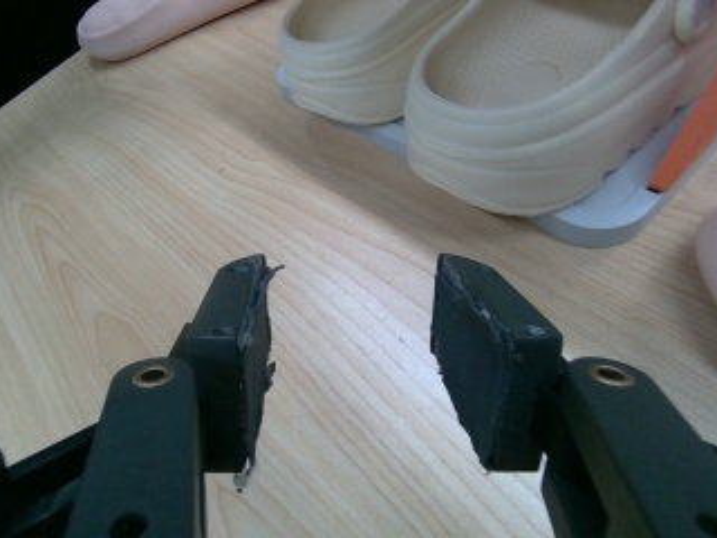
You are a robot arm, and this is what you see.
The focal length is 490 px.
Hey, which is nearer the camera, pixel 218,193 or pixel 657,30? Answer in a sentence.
Between pixel 218,193 and pixel 657,30, the one closer to the camera is pixel 657,30.
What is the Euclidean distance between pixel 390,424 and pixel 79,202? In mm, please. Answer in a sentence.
The real-world distance between pixel 390,424 and pixel 79,202 is approximately 264 mm.
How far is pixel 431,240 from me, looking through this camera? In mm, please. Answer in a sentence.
In this image, the depth of pixel 431,240 is roughly 233 mm.
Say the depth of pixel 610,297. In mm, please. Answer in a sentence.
Relative to the camera, pixel 610,297 sits at a depth of 199 mm.
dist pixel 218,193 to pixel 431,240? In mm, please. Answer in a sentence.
The distance from pixel 218,193 to pixel 431,240 is 135 mm.
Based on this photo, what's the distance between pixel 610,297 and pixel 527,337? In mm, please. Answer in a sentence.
The distance of pixel 610,297 from pixel 527,337 is about 143 mm.
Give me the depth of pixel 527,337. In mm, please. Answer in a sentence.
The photo places pixel 527,337 at a depth of 75 mm.
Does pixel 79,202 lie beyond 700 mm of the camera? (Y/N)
N
